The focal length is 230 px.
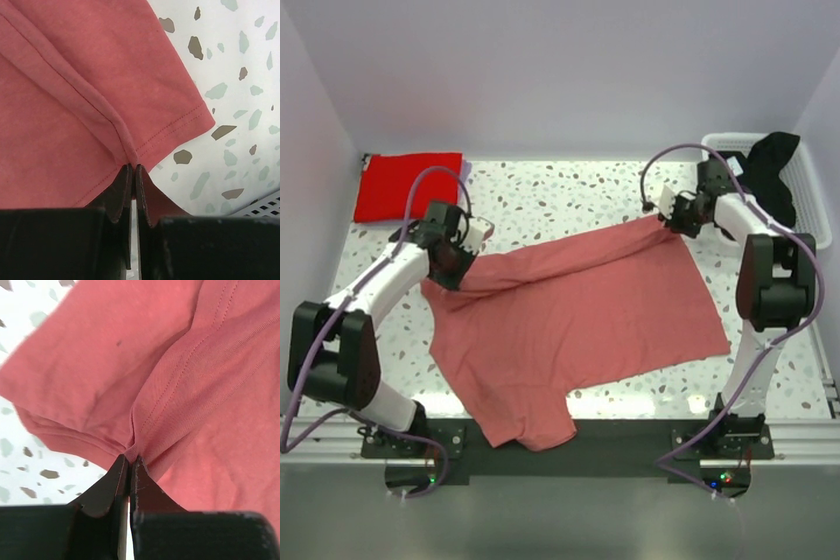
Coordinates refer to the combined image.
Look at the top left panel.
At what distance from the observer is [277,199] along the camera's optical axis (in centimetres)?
23.5

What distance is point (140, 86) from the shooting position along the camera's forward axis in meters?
0.170

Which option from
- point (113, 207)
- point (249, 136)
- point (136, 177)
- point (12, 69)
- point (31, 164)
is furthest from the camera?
point (249, 136)

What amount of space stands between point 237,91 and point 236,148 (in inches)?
2.18

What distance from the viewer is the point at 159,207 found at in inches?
3.13

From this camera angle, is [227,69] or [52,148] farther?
[227,69]

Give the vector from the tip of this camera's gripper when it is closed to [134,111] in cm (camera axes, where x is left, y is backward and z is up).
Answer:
(0.0, -2.4, 4.1)

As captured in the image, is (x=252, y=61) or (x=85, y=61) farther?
(x=252, y=61)

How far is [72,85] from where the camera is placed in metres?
0.151

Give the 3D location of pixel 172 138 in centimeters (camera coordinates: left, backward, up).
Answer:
(-2.6, -18.7, 0.1)

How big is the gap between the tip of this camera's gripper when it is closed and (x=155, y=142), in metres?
0.041

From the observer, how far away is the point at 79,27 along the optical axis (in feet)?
0.478

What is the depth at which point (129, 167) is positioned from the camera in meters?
0.141

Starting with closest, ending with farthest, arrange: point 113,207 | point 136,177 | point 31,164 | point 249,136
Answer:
point 113,207
point 136,177
point 31,164
point 249,136

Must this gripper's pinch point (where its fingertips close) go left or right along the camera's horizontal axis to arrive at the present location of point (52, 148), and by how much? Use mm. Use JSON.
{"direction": "left", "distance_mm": 60}

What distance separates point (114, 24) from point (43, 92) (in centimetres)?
6.6

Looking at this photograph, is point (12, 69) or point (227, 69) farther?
point (227, 69)

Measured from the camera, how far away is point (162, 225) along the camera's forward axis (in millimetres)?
37

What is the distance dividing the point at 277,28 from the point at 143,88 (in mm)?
131

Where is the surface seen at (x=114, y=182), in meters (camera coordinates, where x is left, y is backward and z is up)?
(0.012, -0.110, -0.021)

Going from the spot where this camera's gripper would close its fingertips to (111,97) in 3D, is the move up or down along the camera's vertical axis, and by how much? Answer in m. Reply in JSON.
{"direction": "up", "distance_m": 0.051}

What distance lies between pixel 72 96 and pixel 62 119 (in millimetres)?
21

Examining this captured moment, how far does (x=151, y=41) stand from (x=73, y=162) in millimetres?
105

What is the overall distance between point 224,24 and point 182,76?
0.182 feet

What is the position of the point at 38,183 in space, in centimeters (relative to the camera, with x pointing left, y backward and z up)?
(7.6, -17.0, -3.3)

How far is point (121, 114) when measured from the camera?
169mm

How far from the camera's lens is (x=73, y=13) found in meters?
0.143
